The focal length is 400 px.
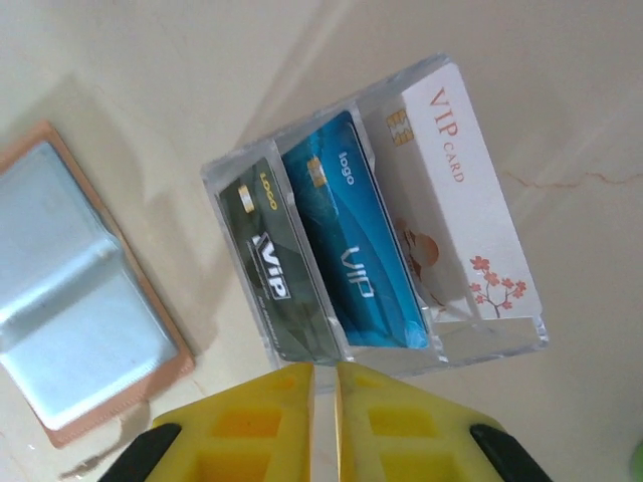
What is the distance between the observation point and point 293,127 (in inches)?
6.08

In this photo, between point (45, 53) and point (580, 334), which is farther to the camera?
point (45, 53)

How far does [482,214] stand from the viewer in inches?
5.14

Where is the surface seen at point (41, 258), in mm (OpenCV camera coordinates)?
(-152, 10, 213)

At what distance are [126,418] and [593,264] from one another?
25.5cm

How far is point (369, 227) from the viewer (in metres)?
0.146

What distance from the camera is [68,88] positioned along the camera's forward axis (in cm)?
21.3

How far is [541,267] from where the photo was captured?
18.5 centimetres

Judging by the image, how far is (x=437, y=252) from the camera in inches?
5.79

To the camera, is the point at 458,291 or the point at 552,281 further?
the point at 552,281

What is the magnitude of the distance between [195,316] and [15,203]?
0.382ft

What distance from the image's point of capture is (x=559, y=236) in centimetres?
18.3

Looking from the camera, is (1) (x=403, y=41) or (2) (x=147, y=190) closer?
(1) (x=403, y=41)

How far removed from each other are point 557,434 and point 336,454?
11.0 centimetres

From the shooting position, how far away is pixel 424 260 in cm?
15.3

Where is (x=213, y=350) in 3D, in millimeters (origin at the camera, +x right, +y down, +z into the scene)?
(-57, 59, 213)

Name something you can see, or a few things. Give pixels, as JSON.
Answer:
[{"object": "clear acrylic rack", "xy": [477, 346]}]

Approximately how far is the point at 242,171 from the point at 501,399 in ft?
0.541
